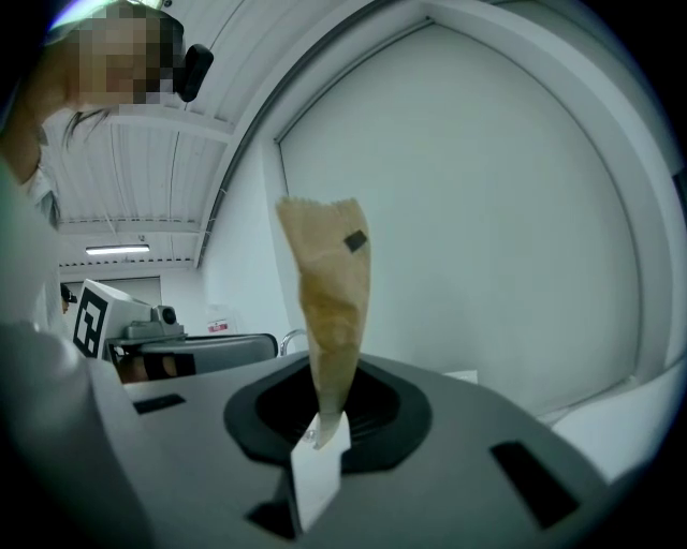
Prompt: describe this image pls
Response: A fisheye view of a tan paper packet held upright over a grey surface with a black centre piece, with a person at the upper left in a white room.

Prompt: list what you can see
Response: A tan paper packet, a grey surface with black patches, a person with a blurred face, a white box with a black marker, pale walls and a ceiling light.

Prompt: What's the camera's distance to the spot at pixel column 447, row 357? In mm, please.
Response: approximately 505 millimetres

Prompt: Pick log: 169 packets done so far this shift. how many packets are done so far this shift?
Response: 169 packets are done so far this shift.

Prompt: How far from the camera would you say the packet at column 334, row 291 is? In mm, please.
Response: approximately 62 millimetres

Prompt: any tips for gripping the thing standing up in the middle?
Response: Grip gently, it looks crumply

